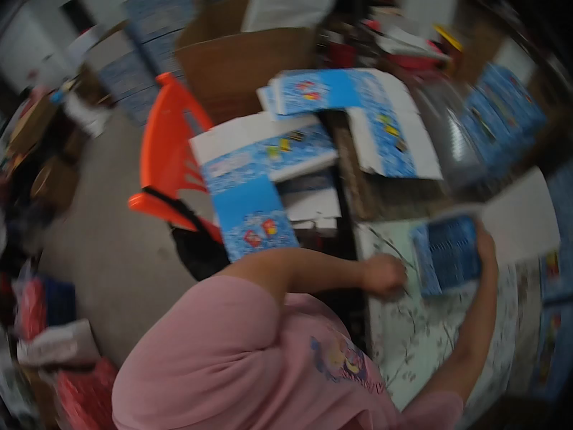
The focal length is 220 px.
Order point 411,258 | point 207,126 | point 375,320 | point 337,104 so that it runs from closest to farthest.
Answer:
1. point 375,320
2. point 411,258
3. point 337,104
4. point 207,126

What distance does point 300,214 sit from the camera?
62.2 centimetres

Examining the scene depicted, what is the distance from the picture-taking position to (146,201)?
0.334 meters

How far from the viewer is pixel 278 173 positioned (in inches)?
22.12

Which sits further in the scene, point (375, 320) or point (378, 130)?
point (378, 130)

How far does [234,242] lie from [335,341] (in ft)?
1.227

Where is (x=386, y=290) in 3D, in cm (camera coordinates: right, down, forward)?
(20.1, 14.7, 38.9)

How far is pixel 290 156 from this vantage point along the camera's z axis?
1.873 feet

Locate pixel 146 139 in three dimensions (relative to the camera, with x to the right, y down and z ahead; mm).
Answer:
(-313, -176, 406)

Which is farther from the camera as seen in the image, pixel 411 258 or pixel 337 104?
pixel 337 104

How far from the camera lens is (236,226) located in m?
0.549

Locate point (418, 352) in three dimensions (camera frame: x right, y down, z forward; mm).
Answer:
(316, 312, 370)

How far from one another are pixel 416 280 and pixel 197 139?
65.4 centimetres

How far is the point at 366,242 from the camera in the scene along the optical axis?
46.5 centimetres

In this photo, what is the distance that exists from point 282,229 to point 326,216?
0.136 m

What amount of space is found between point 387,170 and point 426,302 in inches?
12.53

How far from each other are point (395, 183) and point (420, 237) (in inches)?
6.48

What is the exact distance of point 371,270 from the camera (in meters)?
0.393

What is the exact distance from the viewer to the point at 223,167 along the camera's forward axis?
0.534 m

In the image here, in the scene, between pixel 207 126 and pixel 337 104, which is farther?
pixel 207 126

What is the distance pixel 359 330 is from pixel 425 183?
1.449ft

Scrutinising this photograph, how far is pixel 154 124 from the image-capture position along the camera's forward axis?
43.1 centimetres

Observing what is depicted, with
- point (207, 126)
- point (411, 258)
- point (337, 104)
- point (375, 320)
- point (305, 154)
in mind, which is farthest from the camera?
point (207, 126)
